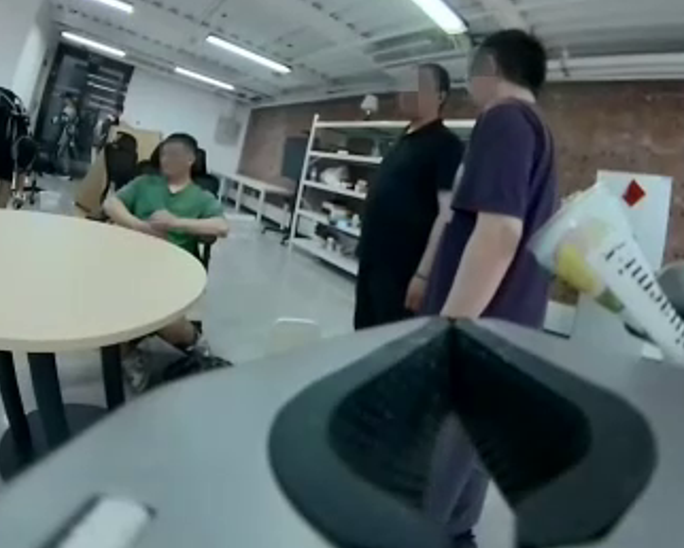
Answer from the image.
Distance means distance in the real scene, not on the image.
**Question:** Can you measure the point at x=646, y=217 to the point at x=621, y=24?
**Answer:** 1.6 meters or so.

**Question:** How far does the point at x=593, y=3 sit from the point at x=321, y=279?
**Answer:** They're about 3.5 meters apart.

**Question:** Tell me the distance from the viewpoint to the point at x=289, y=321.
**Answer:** About 1.1 meters.

